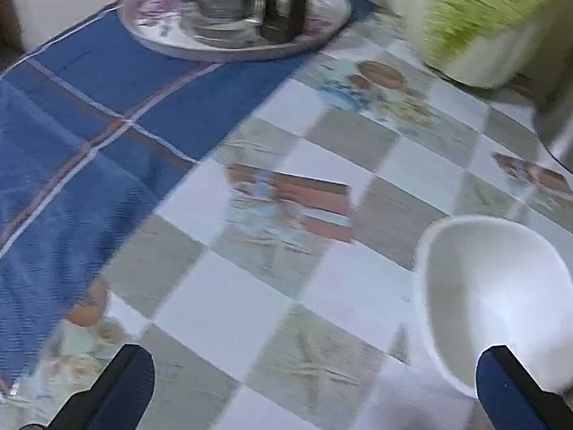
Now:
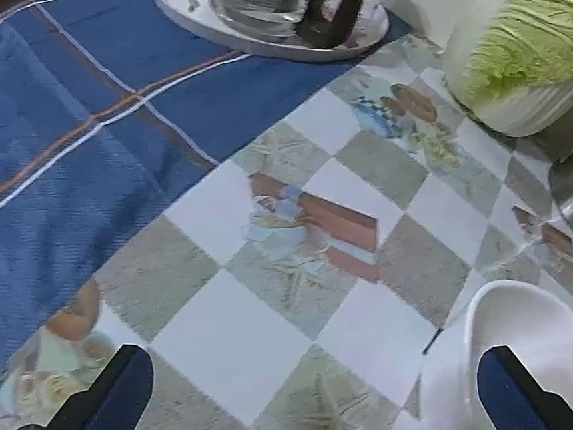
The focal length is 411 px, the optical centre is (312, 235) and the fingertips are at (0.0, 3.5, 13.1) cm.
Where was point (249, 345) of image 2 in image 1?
[236, 310]
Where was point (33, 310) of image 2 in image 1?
[54, 308]
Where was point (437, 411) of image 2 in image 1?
[425, 356]
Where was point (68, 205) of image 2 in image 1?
[75, 220]
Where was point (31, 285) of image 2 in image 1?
[51, 288]
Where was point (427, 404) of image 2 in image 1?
[414, 349]
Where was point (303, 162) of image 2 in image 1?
[274, 147]
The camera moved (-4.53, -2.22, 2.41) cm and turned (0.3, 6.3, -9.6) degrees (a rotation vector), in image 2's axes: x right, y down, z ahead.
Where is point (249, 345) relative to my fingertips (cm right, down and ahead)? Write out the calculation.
In image 1: (236, 310)
Lens distortion: small
Corrected for the turn = (236, 310) rotated by (-0.3, -6.3, 9.6) degrees = (176, 296)
Disparity in x = 176 - 249 = -73 px
Pixels from centre = 176 - 312 = -136 px
Depth = (focal length * move right - pixels from centre * move ahead) / disparity = (411 * (-4.53) - (-136) * 2.41) / (-73) = (-1861.83 - (-327.76)) / (-73) = -1534.07 / (-73) = 21.0 cm
Right of the camera: about -3.3 cm
Down from the camera: about 5.8 cm
Offset = (right, down, depth) - fingertips = (-3.3, 5.8, 21.0) - (0.0, 3.5, 13.1) = (-3.3, 2.3, 7.9) cm
Would closing now pinch that exact spot? no
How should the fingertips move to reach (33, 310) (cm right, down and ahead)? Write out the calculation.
In image 1: (54, 308)
Lens distortion: large, but it has little effect on this depth
Corrected for the turn = (54, 308) rotated by (-0.3, -6.3, 9.6) degrees = (-24, 265)
Disparity in x = -24 - 33 = -57 px
Pixels from centre = -24 - 312 = -336 px
Depth = (focal length * move right - pixels from centre * move ahead) / disparity = (411 * (-4.53) - (-336) * 2.41) / (-57) = (-1861.83 - (-809.76)) / (-57) = -1052.07 / (-57) = 18.5 cm
Right of the camera: about -15.4 cm
Down from the camera: about 4.1 cm
Offset = (right, down, depth) - fingertips = (-15.4, 4.1, 18.5) - (0.0, 3.5, 13.1) = (-15.4, 0.6, 5.4) cm
Would closing now pinch that exact spot? no
